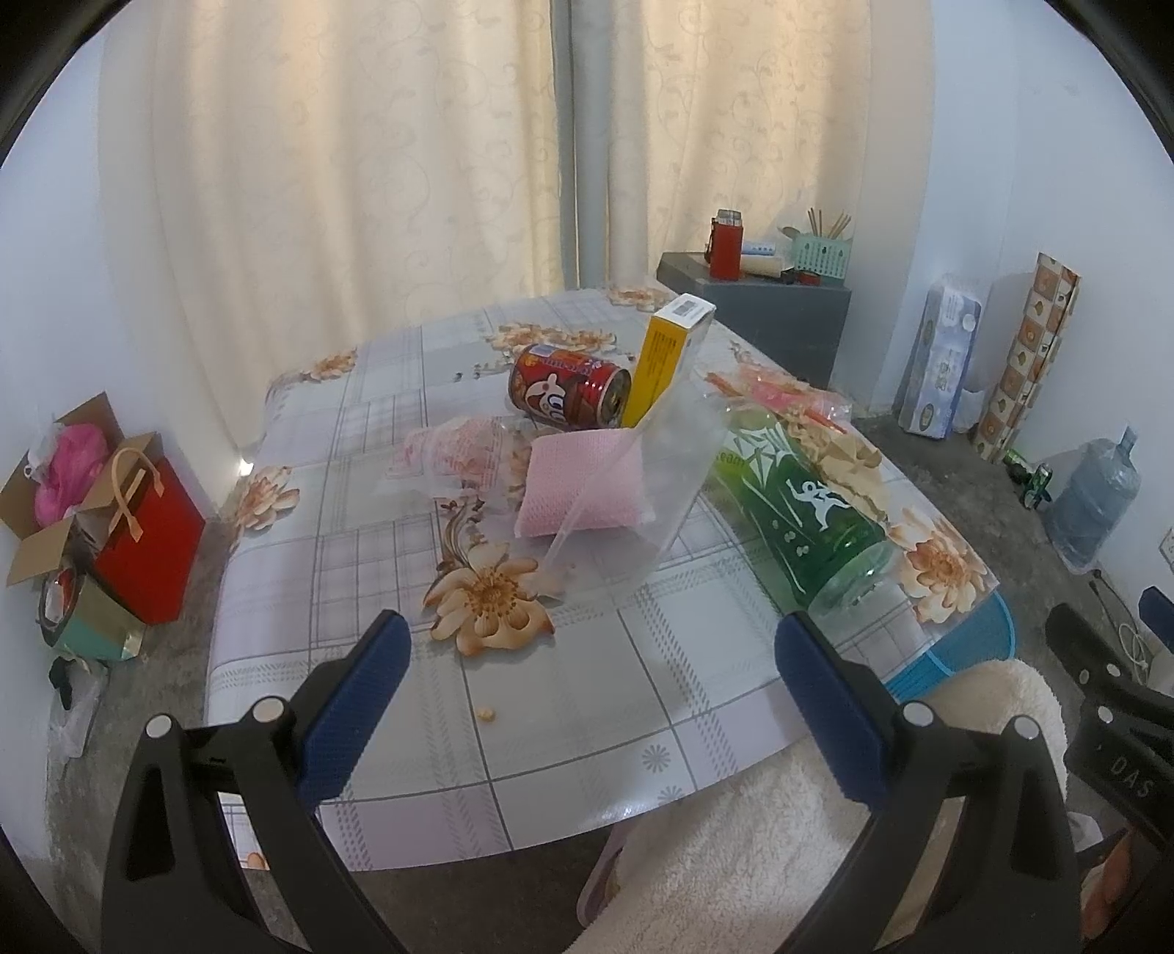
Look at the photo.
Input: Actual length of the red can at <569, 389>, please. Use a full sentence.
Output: Tip to tip, the red can at <569, 389> measures about 9.9 centimetres.
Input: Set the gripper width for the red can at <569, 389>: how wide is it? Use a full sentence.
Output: The real width of the red can at <569, 389> is roughly 6.5 centimetres.
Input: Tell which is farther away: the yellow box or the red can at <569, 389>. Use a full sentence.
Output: Out of the yellow box and the red can at <569, 389>, the one further from the camera is the red can.
